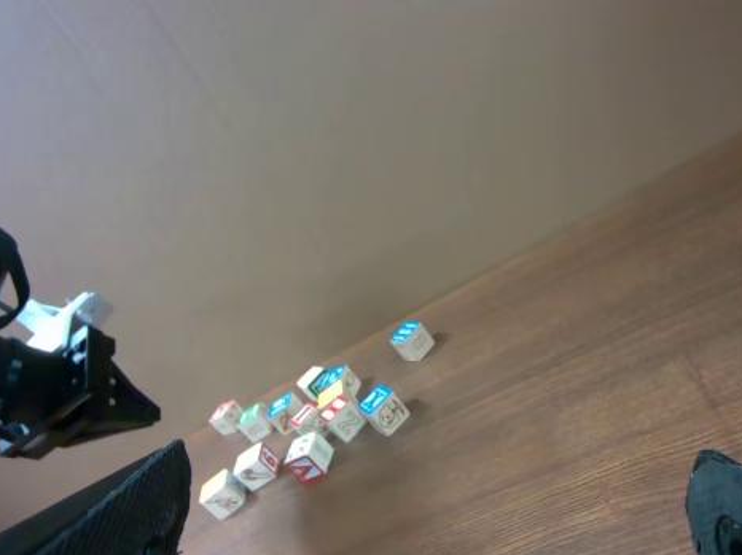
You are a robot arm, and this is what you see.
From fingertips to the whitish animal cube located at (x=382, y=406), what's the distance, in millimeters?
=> 375 millimetres
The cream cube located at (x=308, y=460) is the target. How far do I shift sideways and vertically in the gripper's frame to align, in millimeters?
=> left 120 millimetres and down 266 millimetres
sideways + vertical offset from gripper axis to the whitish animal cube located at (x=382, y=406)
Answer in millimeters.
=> left 52 millimetres and down 217 millimetres
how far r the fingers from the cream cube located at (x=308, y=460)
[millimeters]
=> 408 millimetres
